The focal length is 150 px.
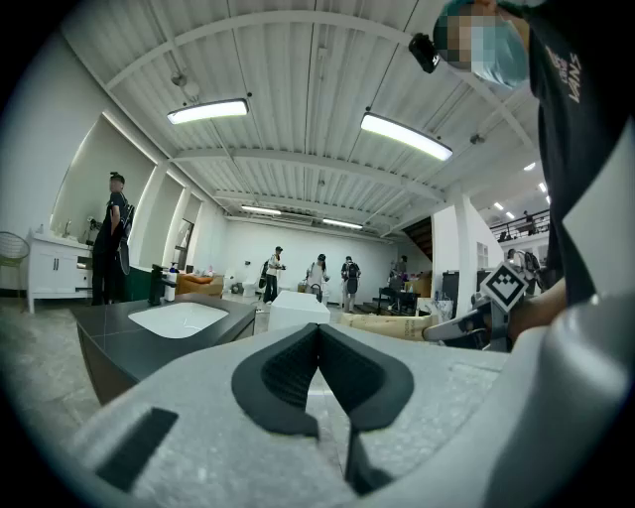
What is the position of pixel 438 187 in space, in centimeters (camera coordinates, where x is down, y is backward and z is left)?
(-129.3, -243.1, -243.6)

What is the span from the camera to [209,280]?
2769 mm

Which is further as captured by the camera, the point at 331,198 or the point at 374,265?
the point at 374,265

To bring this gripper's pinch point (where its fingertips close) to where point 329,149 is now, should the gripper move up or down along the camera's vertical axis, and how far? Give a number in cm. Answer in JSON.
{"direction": "up", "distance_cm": 168.7}

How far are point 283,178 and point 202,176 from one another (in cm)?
220.3

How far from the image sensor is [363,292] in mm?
5170

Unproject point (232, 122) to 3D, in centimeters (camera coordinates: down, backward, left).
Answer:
(-193.7, -166.5, 128.6)

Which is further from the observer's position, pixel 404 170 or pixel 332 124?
pixel 404 170

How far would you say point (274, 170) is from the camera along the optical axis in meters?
2.855

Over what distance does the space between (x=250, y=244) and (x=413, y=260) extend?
6045 mm

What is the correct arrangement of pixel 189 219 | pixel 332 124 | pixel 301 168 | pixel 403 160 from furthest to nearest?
1. pixel 189 219
2. pixel 301 168
3. pixel 403 160
4. pixel 332 124

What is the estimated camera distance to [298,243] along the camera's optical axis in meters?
5.186

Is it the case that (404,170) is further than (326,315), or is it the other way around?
(404,170)

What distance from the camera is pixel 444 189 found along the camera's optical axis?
2437mm

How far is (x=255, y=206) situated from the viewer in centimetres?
409.8

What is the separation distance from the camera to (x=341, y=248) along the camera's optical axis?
532.1cm

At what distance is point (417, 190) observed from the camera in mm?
2426

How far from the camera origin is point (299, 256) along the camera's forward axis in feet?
16.828

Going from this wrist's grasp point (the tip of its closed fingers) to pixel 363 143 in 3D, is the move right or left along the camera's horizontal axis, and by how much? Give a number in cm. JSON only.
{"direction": "right", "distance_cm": 67.6}

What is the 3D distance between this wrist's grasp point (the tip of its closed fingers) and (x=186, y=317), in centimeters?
72.1

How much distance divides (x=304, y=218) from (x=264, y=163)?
2.458 metres

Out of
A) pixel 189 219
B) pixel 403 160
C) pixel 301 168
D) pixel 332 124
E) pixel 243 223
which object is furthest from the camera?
pixel 243 223

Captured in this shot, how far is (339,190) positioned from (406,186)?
1.460 metres

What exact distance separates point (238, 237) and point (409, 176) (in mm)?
5332

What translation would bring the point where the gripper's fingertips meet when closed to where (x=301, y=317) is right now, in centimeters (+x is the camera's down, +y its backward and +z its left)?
(80.0, -168.3, 22.1)

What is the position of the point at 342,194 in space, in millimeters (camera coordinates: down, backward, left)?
(-1357, -3497, -603)

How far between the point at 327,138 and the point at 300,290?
12.461 ft
